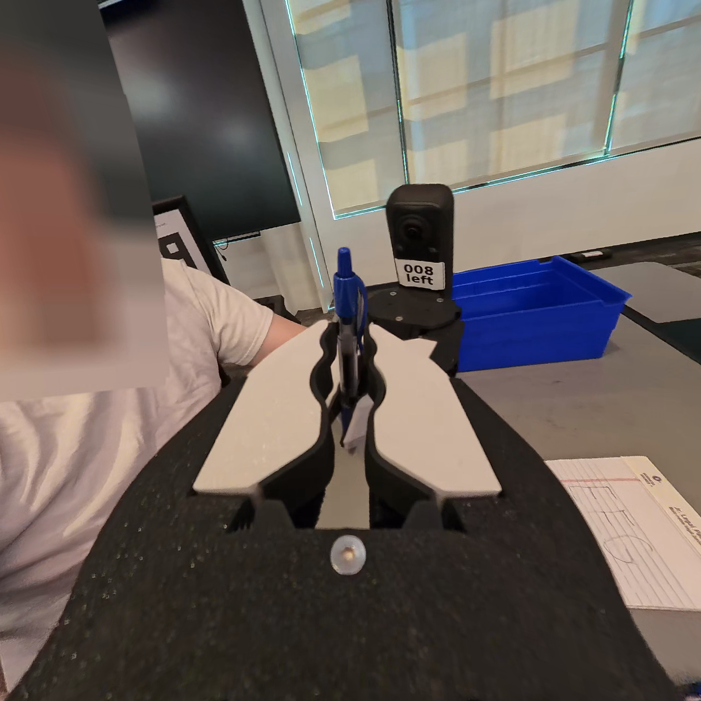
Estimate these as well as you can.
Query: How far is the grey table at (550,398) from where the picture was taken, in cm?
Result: The grey table at (550,398) sits about 39.6 cm away.
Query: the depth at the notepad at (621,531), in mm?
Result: Estimated at 253 mm.
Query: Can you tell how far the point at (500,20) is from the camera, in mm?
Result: 2054 mm, roughly.
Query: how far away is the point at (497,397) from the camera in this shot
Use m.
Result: The depth is 0.419 m.
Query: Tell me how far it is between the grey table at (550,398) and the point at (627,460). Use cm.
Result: Around 10.7 cm.
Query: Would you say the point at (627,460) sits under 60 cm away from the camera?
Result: yes
